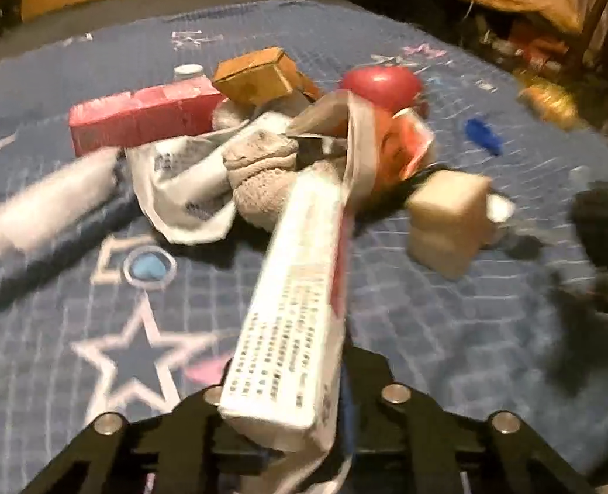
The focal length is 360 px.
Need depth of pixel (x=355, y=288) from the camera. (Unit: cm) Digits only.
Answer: 17.0
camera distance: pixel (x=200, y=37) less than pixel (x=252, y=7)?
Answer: Yes.
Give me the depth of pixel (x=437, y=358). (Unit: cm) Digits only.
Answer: 13.6
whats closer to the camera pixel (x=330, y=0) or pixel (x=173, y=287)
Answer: pixel (x=173, y=287)
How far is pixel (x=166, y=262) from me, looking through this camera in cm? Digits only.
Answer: 17.4
